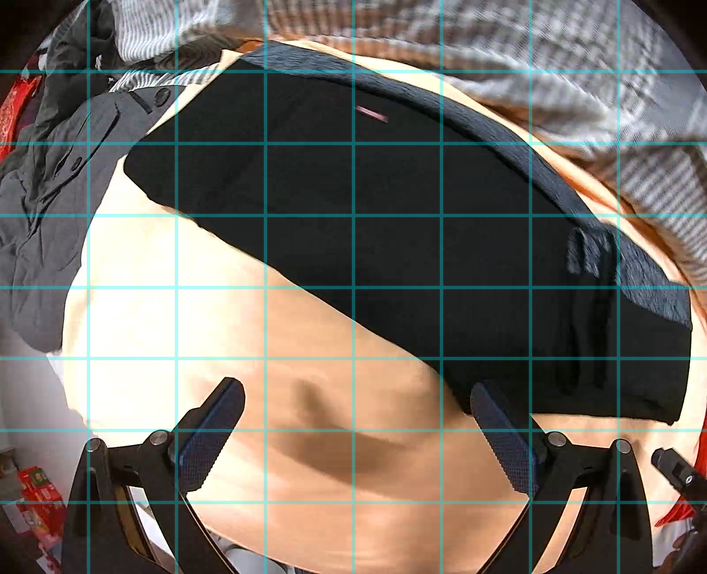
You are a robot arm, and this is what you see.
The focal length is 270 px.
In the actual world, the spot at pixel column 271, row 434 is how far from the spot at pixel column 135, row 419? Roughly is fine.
About 13 cm
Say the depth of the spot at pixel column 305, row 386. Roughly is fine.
About 17 cm
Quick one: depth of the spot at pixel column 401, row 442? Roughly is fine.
About 17 cm
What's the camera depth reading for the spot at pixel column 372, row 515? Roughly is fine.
About 16 cm
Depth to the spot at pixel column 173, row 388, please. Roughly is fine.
About 16 cm
